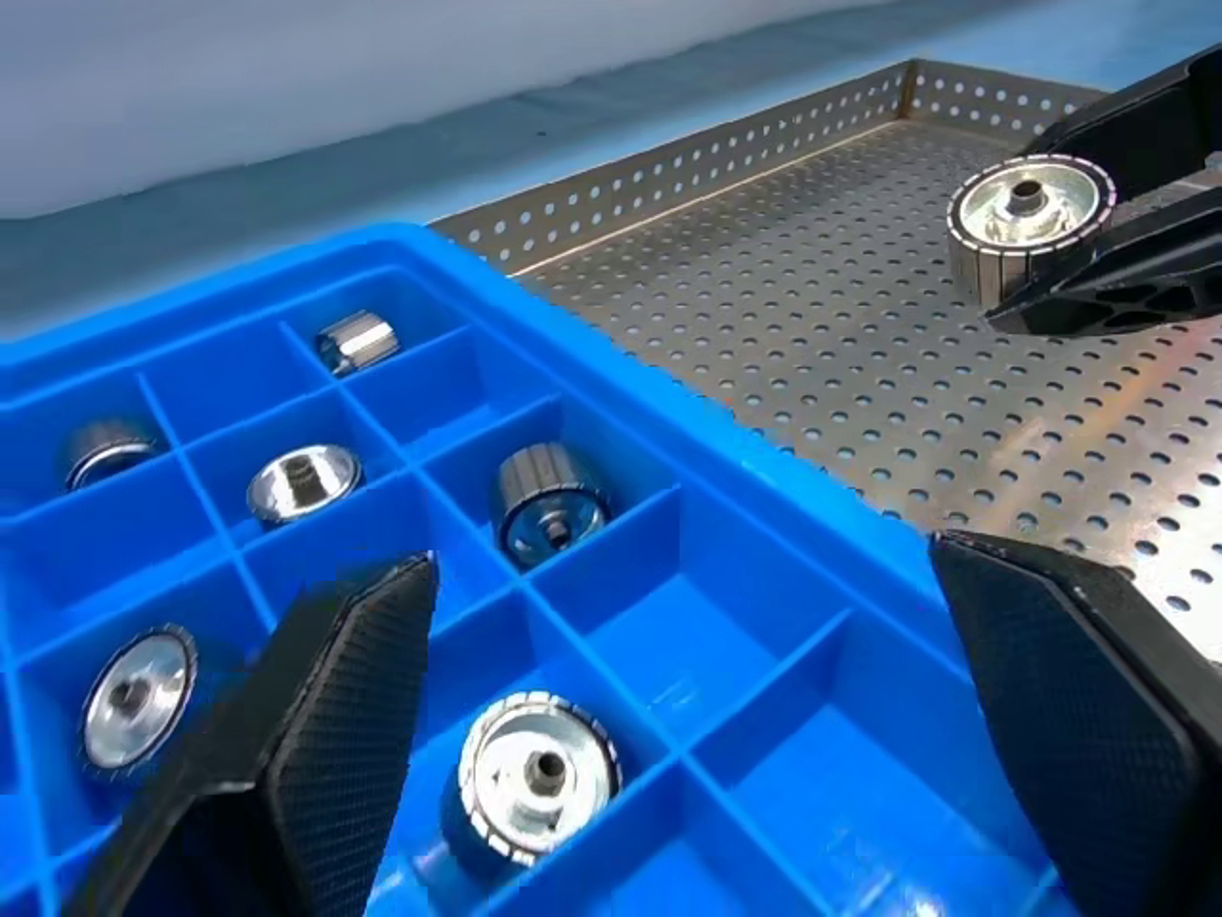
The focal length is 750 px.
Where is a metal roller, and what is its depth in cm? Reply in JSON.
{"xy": [1028, 209], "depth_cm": 17.1}
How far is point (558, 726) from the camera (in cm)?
16.1
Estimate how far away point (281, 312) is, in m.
0.281
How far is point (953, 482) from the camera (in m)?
0.253
